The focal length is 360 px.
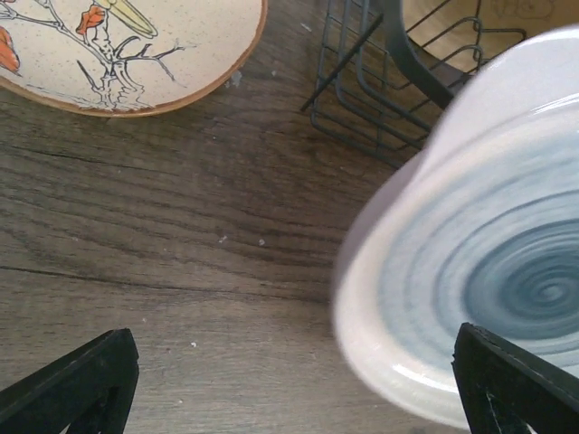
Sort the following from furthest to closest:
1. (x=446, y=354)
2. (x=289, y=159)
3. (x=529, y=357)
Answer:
(x=289, y=159), (x=446, y=354), (x=529, y=357)

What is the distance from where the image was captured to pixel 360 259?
13.4 centimetres

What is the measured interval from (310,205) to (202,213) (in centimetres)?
7.9

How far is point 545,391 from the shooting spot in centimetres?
6.1

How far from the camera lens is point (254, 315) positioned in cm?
21.8

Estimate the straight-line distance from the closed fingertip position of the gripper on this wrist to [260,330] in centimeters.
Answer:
12.9

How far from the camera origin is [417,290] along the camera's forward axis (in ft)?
0.486

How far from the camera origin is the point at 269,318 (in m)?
0.222

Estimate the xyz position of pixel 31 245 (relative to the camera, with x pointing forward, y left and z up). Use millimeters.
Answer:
(167, 125, -12)

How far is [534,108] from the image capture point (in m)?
0.100

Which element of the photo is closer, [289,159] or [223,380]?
[223,380]

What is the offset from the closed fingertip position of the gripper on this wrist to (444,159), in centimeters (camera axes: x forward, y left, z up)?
(1.2, -4.5, 5.3)

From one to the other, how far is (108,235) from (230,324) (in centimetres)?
8.4

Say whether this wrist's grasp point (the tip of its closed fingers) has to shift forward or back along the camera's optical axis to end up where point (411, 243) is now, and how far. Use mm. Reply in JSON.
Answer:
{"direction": "forward", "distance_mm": 37}

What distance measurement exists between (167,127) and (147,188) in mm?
41

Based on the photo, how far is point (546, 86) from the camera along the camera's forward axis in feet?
0.313

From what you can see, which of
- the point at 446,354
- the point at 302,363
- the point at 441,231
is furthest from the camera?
the point at 302,363

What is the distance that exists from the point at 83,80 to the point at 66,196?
0.060m

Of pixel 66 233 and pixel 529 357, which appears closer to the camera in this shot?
pixel 529 357

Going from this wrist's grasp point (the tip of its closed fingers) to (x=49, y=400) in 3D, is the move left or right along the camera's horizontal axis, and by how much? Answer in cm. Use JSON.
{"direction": "left", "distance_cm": 4.4}

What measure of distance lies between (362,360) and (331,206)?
0.126m

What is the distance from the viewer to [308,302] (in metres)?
0.238

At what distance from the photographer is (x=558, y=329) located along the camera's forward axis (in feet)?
0.524

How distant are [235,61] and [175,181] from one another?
0.265 feet

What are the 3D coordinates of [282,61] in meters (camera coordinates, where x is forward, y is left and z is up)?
(0.265, 0.008, 0.119)

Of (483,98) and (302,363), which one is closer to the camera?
(483,98)

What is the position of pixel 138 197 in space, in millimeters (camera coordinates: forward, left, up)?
(196, 86, 13)
